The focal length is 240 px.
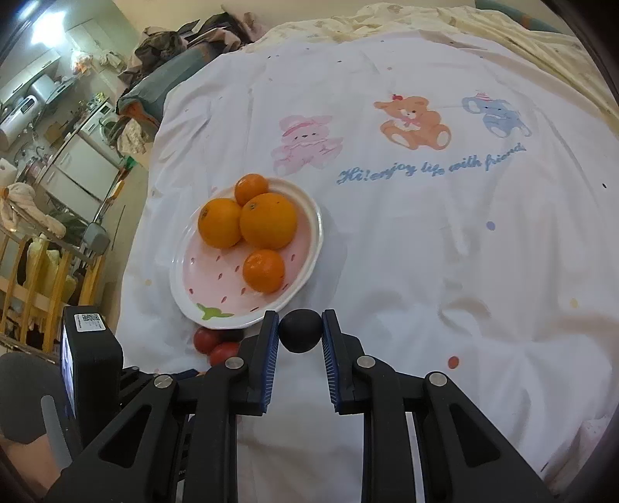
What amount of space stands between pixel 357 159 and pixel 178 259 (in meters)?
0.26

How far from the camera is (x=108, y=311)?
1110 millimetres

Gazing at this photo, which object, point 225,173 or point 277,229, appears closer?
point 277,229

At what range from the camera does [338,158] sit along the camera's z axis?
29.0 centimetres

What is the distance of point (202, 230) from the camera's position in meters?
0.27

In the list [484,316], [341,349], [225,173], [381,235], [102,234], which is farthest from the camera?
[102,234]

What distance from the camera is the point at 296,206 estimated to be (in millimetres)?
271

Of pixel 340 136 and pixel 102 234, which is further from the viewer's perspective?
pixel 102 234

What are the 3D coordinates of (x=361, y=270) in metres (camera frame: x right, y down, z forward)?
(0.058, 0.012, 0.218)

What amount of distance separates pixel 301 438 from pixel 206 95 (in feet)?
2.33

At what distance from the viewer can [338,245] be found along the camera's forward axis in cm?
23.9

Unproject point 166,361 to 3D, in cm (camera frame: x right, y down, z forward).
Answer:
(-16.2, 12.7, 23.9)

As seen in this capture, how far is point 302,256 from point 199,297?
13.2 cm

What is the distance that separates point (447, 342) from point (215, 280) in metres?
0.26

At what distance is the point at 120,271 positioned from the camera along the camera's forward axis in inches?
47.63

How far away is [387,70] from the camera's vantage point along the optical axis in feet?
1.16

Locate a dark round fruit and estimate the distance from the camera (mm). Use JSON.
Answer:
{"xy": [301, 330], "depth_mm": 105}

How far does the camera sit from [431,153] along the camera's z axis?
248 mm
